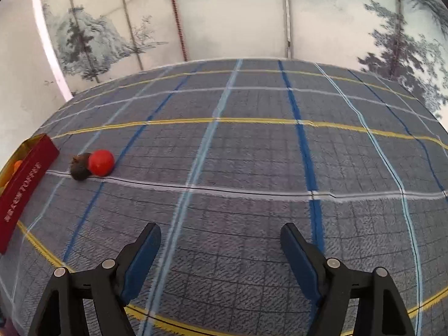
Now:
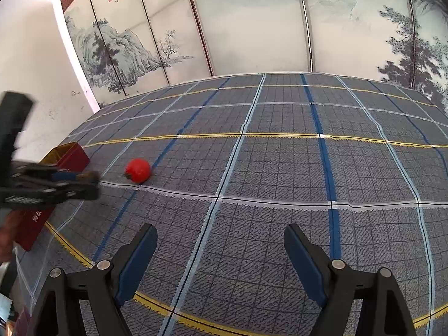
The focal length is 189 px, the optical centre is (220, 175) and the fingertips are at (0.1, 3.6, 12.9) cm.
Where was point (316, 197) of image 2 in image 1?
[296, 186]
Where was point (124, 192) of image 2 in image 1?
[92, 185]
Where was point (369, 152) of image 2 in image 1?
[350, 140]
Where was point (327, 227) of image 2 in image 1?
[309, 219]
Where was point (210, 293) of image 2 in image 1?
[186, 294]
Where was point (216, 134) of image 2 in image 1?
[188, 119]
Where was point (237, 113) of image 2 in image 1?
[210, 98]
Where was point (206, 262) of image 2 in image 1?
[178, 260]
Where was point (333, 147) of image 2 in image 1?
[312, 134]
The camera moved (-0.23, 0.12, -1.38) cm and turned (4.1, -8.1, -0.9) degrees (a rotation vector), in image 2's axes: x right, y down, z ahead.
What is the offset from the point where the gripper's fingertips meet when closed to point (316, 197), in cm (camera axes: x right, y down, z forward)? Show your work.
Match in image 1: (296, 186)
Lens distortion: too large to triangulate
Estimated depth ≈ 15.0 cm
Right of the camera ≈ 8.5 cm
Down from the camera ≈ 1.9 cm
Offset = (right, down, depth) - fingertips = (8.5, 1.9, 15.0) - (0.1, 3.6, 12.9) = (8.4, -1.7, 2.1) cm
If I closed now, would that point be between the fingertips? no
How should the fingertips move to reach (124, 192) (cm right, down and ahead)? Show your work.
Match in image 1: (92, 185)
Lens distortion: too large to triangulate
Estimated depth ≈ 21.3 cm
Right of the camera ≈ -11.9 cm
Down from the camera ≈ 2.1 cm
Offset = (right, down, depth) - fingertips = (-11.9, 2.1, 21.3) - (0.1, 3.6, 12.9) = (-12.0, -1.5, 8.4) cm
If I closed now, would that point be between the fingertips? no
